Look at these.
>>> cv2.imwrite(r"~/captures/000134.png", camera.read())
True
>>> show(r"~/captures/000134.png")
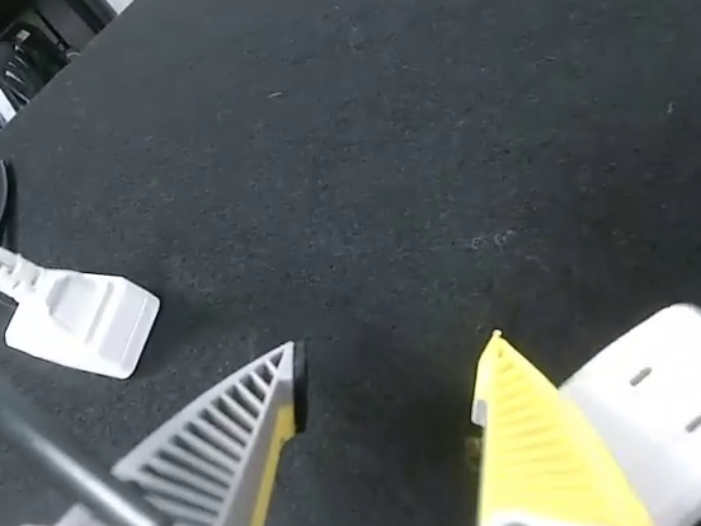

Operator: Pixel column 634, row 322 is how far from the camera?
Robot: The camera is 0.134 m from pixel column 634, row 322.
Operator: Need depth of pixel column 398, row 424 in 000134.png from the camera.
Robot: Roughly 0.143 m.
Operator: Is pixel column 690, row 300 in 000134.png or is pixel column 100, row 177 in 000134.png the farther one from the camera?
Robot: That's pixel column 100, row 177 in 000134.png.
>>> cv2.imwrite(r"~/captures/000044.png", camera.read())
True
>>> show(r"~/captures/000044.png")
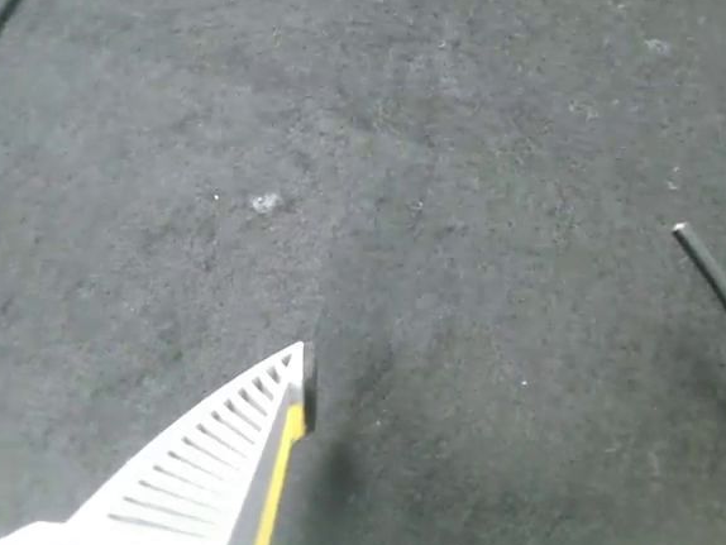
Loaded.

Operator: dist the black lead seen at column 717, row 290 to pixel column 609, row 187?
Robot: Just about 0.038 m.
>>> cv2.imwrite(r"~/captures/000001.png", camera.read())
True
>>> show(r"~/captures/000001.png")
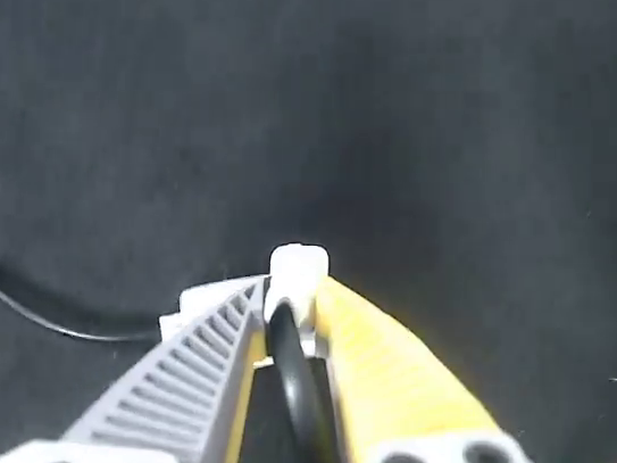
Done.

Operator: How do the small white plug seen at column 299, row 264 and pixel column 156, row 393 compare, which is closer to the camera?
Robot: Pixel column 156, row 393 is closer.
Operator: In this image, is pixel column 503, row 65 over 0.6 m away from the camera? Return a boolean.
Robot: False
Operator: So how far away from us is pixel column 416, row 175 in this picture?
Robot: Around 0.233 m.
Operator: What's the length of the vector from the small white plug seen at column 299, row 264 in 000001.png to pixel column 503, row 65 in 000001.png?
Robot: Around 0.186 m, point to point.
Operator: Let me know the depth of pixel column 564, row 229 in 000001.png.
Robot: 0.251 m, roughly.
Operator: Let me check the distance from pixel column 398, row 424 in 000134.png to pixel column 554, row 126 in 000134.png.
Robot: Roughly 0.094 m.
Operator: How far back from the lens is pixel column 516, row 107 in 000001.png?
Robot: It's roughly 0.257 m from the lens.
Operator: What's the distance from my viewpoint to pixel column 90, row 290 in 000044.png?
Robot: 0.152 m.
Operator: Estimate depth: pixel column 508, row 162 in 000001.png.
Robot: 0.249 m.
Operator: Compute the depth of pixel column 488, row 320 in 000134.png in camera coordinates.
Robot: I'd estimate 0.147 m.
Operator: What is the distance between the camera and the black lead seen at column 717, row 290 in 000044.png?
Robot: Approximately 0.152 m.
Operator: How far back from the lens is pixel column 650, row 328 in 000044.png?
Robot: Close to 0.149 m.
